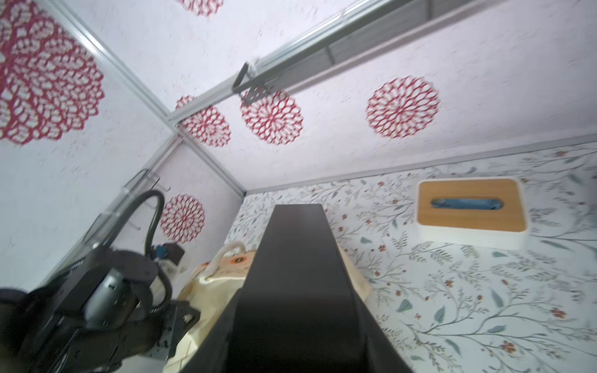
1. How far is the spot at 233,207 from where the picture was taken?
99.1 centimeters.
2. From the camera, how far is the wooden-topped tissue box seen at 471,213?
41.7 centimeters.
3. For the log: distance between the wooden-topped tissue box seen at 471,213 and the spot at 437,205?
6.0 centimeters.
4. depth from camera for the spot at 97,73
62.4 centimeters.
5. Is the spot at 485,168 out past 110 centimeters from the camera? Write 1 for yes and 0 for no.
0
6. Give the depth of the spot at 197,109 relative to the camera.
68.5 centimeters.
